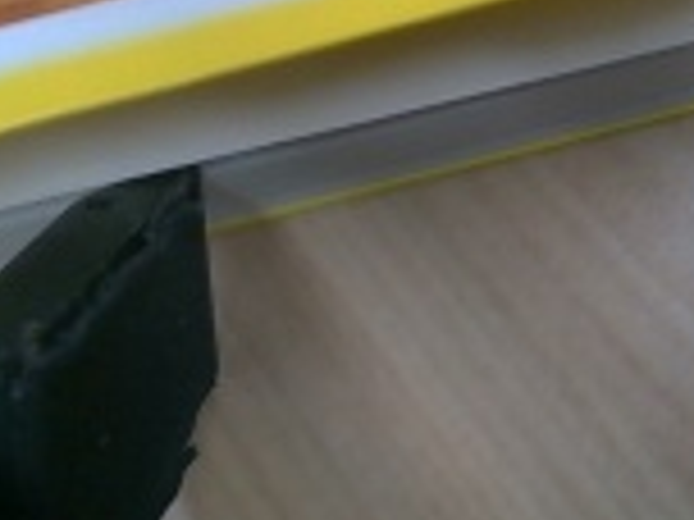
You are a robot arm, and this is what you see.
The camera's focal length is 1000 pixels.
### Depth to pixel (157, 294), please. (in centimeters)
7.9 cm.

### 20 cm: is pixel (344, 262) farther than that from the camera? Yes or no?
No.

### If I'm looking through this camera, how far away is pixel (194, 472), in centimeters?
10.6 cm.

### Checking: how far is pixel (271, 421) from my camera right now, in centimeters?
10.7 cm.

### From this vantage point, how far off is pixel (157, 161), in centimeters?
9.0 cm.

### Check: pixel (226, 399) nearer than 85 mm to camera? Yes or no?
No.

